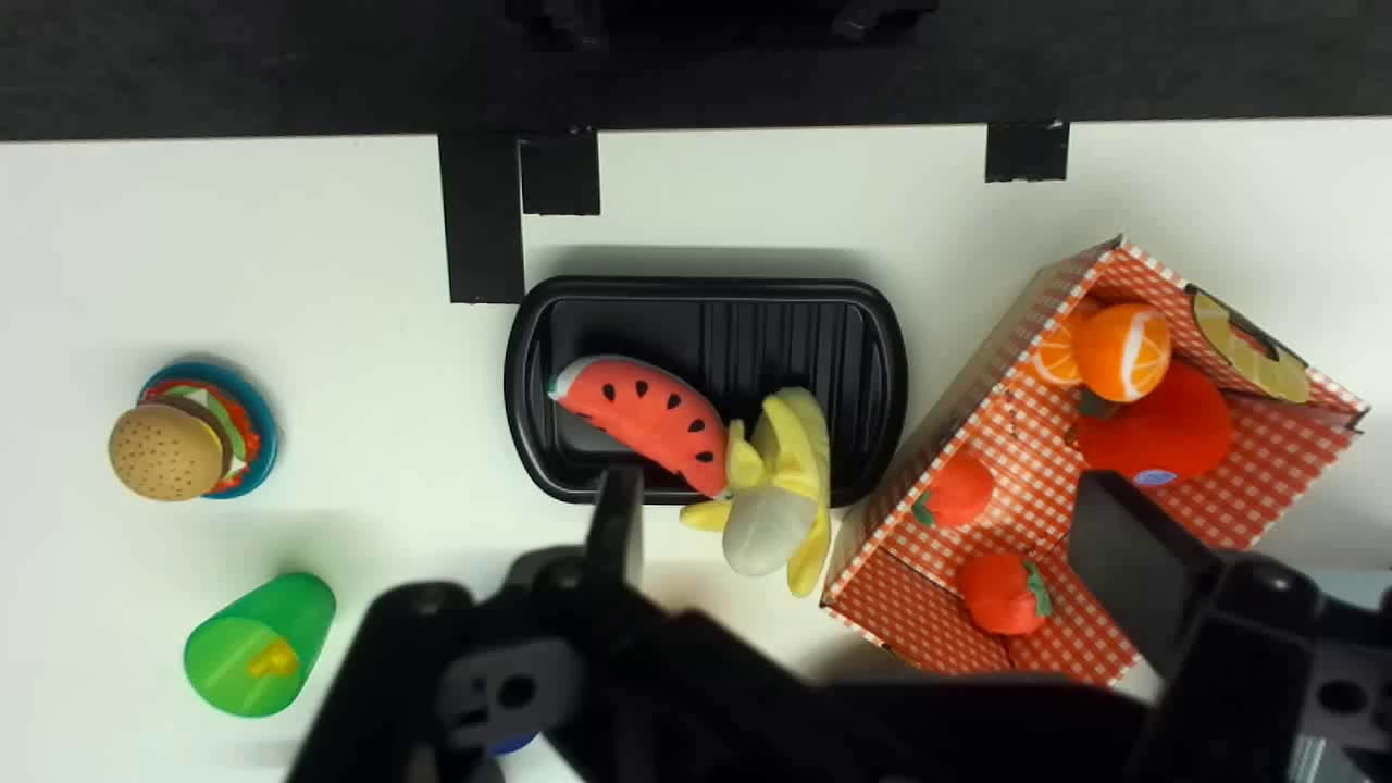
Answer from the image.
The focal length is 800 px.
Question: What is the real-world size of the red toy watermelon slice at pixel [655, 414] at its longest?
1) 0.219 m 2) 0.111 m
Answer: 2

Question: For a 0.08 m opening, is the little orange toy at pixel [1003, 588] narrow enough?
1) No 2) Yes
Answer: 2

Question: What width must the gripper clear to close on the red toy watermelon slice at pixel [655, 414]?
1) 0.076 m 2) 0.036 m 3) 0.052 m
Answer: 3

Question: I want to know how far the little orange toy at pixel [1003, 588] is from the camera.
1) 0.193 m 2) 0.315 m 3) 0.515 m 4) 0.842 m
Answer: 3

